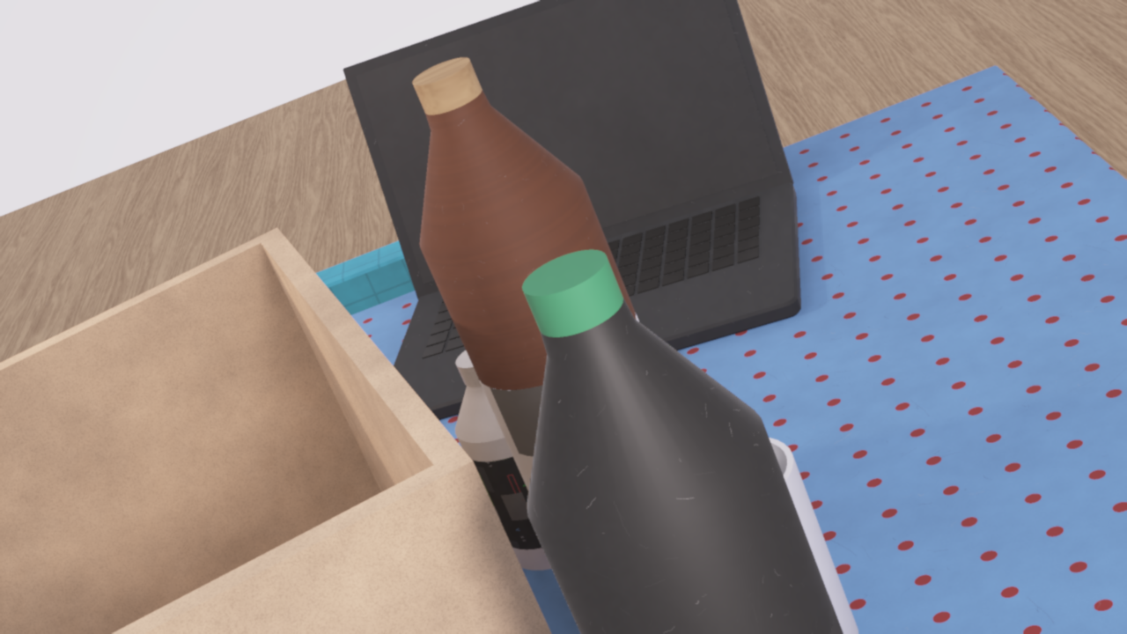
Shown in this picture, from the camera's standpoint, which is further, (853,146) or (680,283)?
(853,146)

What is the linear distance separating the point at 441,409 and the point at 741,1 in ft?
11.05

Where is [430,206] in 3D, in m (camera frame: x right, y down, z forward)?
(-0.065, -0.054, 0.908)

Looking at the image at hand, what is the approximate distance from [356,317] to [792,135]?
2.17 m

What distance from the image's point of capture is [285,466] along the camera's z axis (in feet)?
3.66

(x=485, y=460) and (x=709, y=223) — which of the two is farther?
(x=709, y=223)

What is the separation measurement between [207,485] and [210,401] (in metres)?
0.05

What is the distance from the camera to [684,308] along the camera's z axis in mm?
1289

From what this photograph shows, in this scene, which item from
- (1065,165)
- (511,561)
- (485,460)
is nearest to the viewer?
(511,561)

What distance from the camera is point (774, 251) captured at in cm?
131.9

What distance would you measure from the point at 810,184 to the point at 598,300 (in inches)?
33.70

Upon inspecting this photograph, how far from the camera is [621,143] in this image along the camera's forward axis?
4.738 ft

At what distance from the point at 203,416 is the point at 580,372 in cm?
52.8

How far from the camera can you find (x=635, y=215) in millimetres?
1450

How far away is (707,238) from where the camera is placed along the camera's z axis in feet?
4.54

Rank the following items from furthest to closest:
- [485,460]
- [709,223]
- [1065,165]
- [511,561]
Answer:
[709,223]
[1065,165]
[485,460]
[511,561]

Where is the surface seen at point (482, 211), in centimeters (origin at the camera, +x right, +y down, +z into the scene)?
(-3.9, -5.1, 89.0)

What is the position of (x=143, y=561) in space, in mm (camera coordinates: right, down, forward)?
(-250, 145, 1101)

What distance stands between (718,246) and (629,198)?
0.12 m

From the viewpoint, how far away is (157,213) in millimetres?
4777

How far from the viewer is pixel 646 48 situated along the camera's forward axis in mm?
1430

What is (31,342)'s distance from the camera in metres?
4.21
